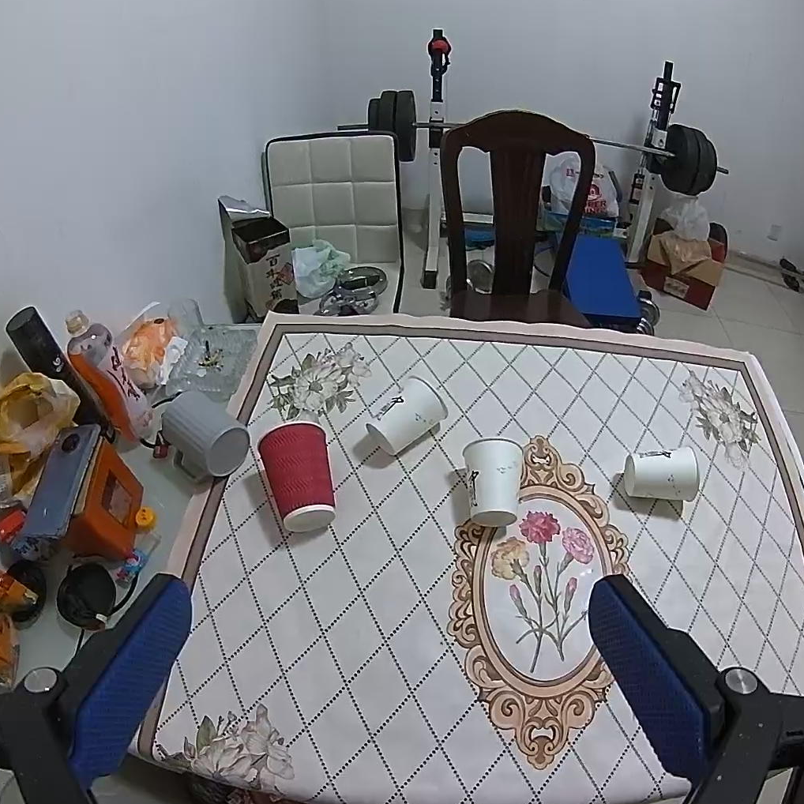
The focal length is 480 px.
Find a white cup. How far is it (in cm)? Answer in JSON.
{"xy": [494, 460], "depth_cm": 53.3}
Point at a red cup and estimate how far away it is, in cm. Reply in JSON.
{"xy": [293, 450], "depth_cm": 54.2}
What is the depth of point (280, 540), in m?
0.556
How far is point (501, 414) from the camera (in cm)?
65.3
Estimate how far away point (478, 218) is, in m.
2.223
